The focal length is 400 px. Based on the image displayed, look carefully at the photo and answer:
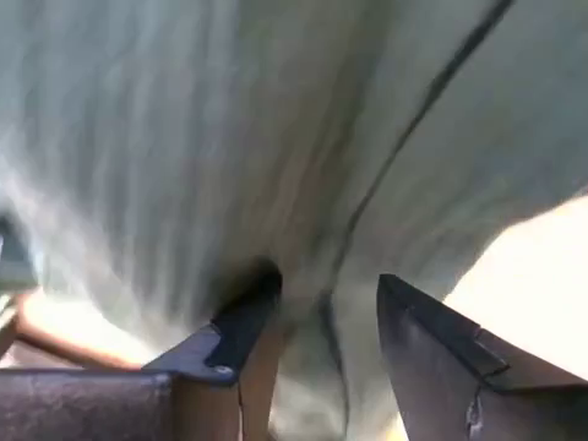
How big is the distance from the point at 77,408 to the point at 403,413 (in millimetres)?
76

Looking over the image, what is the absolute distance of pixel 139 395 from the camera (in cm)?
3.4

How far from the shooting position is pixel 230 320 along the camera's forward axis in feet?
0.246

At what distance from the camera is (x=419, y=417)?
80 millimetres

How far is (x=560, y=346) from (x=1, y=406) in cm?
14.6

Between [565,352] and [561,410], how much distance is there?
10.3cm

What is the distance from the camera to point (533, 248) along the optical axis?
114 mm

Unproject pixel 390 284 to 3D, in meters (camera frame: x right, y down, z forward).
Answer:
(0.023, 0.016, 0.097)

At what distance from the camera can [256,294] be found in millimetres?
89

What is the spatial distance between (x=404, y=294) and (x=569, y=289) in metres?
0.059

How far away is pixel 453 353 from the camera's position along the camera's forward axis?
66 millimetres

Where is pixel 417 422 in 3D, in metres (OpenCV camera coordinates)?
(0.025, 0.042, 0.082)

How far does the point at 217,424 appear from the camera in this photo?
0.052 metres

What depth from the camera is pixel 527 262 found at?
117 millimetres

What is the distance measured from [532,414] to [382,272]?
0.074 m

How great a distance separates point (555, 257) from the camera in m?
0.113

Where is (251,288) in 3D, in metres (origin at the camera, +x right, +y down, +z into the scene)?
(-0.011, 0.018, 0.103)
